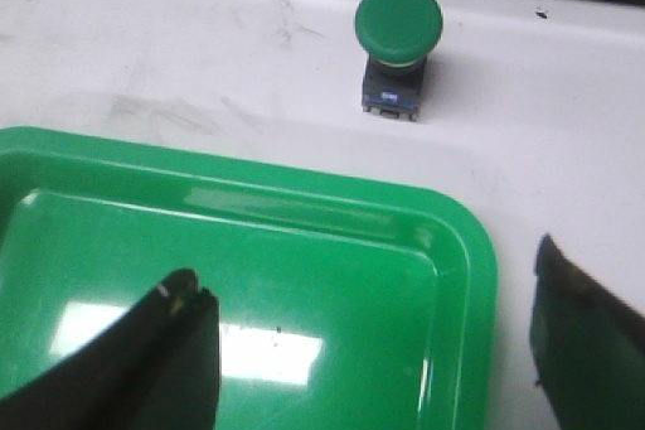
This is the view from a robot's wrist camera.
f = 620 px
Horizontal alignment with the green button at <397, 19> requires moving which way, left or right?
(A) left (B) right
B
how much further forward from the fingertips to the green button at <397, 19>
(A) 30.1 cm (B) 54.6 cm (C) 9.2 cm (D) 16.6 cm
D
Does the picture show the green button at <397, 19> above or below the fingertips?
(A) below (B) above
B
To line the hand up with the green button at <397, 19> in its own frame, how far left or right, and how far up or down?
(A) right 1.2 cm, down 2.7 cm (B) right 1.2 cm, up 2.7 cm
B
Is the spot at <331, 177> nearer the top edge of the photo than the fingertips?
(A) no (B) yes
B
